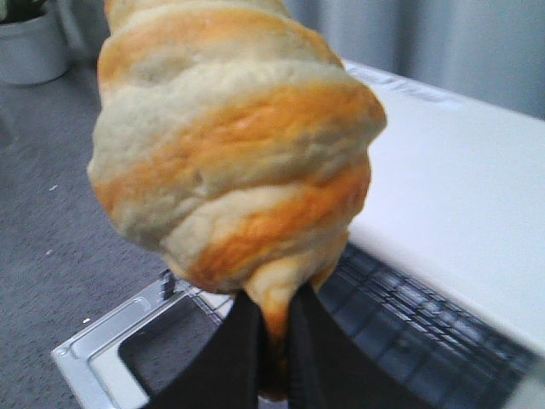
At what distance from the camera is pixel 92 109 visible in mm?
783

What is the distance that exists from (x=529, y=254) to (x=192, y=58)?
0.197m

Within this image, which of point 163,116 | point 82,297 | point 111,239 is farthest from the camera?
point 111,239

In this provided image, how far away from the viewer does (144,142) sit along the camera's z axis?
3.64 inches

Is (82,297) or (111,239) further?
(111,239)

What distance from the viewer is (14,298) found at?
1.465ft

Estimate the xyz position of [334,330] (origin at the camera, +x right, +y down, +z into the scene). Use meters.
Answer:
(0.012, 0.027, 0.084)

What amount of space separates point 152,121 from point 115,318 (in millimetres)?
343

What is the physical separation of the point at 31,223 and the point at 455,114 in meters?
0.508

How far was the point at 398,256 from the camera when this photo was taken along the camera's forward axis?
215 mm

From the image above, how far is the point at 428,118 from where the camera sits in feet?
1.059

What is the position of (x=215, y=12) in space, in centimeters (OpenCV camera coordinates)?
(-1.3, -4.0, 9.2)

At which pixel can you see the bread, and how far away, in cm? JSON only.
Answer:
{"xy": [234, 163], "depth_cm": 9.1}

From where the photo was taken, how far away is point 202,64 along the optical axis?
92 millimetres

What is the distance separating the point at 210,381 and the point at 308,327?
0.080ft

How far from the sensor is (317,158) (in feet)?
0.320

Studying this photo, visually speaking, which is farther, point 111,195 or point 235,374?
point 111,195

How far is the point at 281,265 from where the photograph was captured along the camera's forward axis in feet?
0.314
